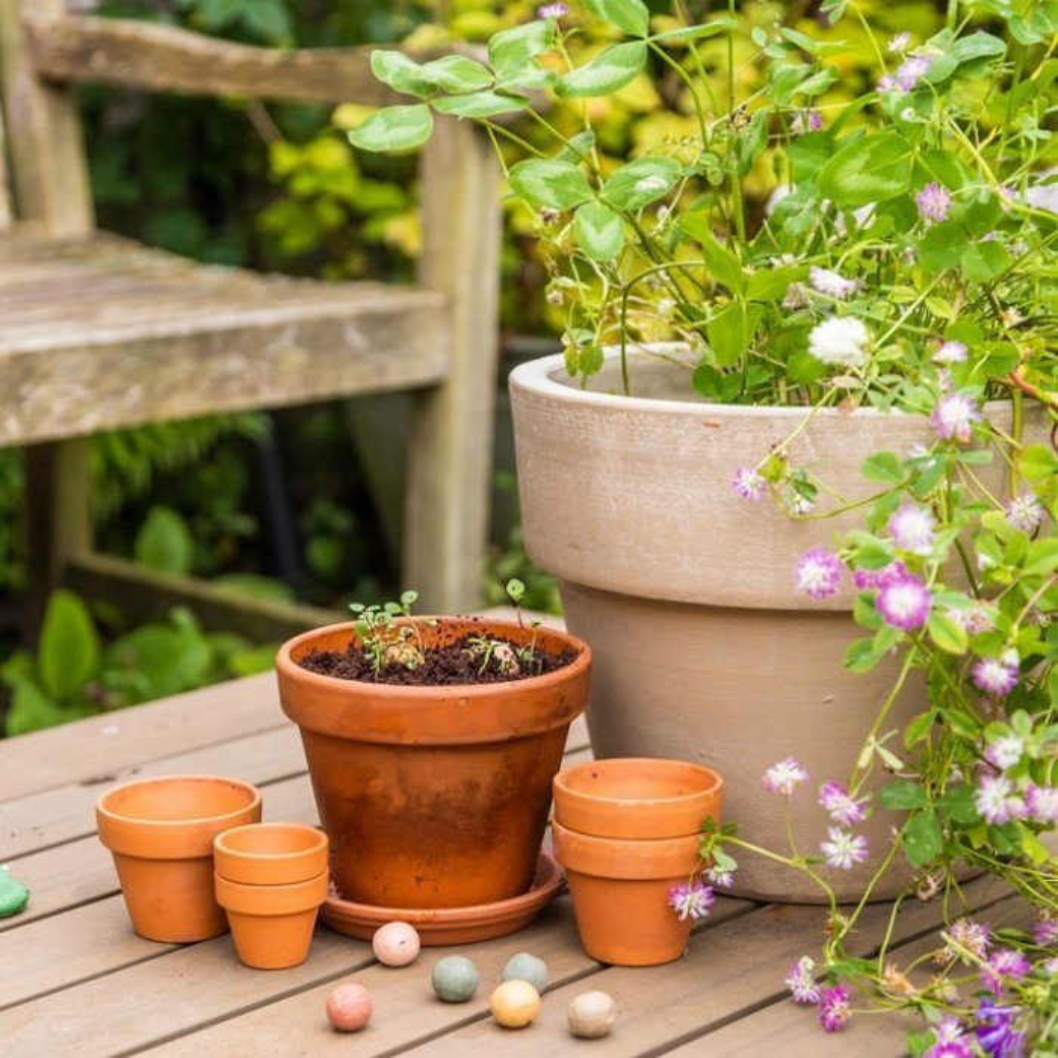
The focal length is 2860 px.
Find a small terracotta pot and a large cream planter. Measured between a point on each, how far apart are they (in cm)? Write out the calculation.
Small terracotta pot: pixel (637, 797), depth: about 155.4 cm
Large cream planter: pixel (706, 590), depth: about 155.1 cm
Difference in the image plane: about 11.9 cm
Depth difference = 155.4 - 155.1 = 0.3 cm
Straight-line distance = sqrt(difference in the image plane^2 + depth difference^2) = sqrt(11.9^2 + 0.3^2) = 11.9 cm
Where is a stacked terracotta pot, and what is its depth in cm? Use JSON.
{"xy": [632, 851], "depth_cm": 150.0}
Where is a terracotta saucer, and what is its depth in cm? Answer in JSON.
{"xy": [452, 918], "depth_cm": 154.6}
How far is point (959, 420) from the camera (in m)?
1.391
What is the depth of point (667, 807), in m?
1.498
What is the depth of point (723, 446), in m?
1.527
